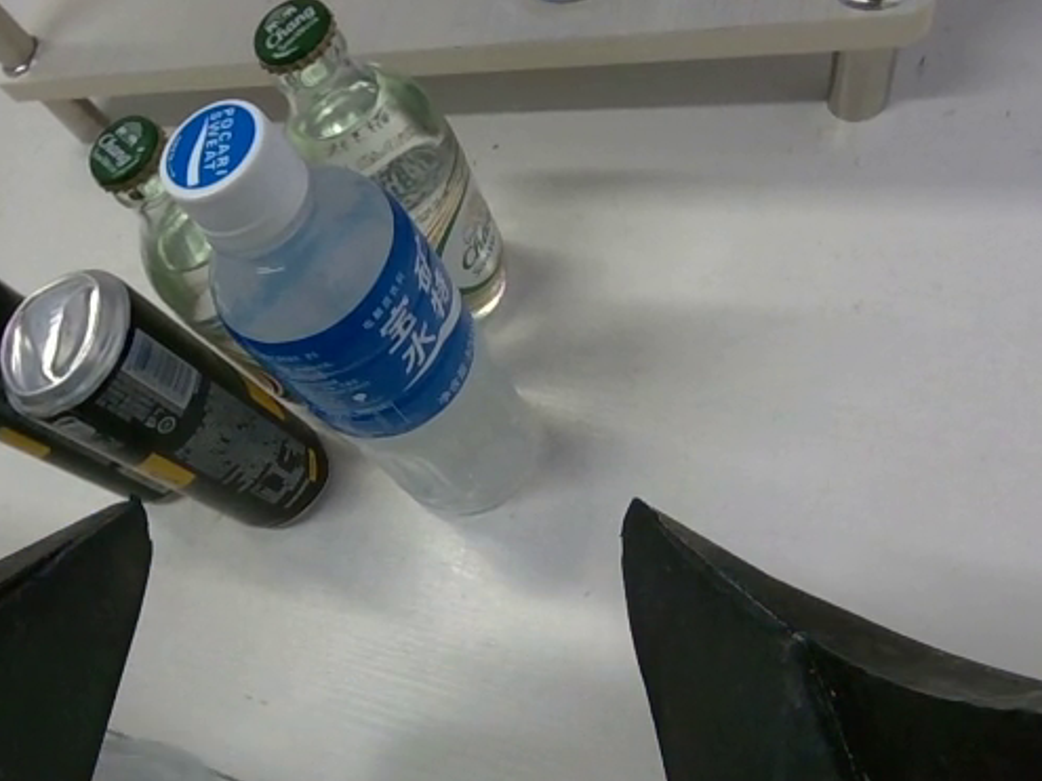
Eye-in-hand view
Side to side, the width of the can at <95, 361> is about 0.052 m.
